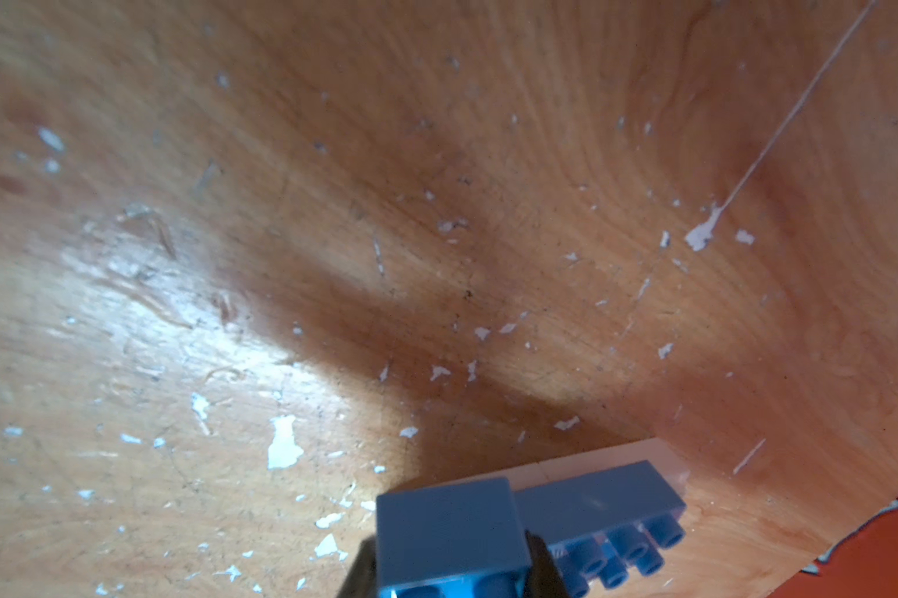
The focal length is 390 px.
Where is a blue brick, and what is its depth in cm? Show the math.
Location: (453, 553)
Endpoints: (380, 597), (524, 576)
Apparent size = sqrt((524 - 380)**2 + (597 - 576)**2) = 146 px
True size ~ 3.0 cm
Depth = focal length * true size / apparent size = 390 * 3.0 / 146 = 8.0 cm
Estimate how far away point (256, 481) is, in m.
0.12
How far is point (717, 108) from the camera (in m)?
0.10
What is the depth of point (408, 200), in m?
0.09
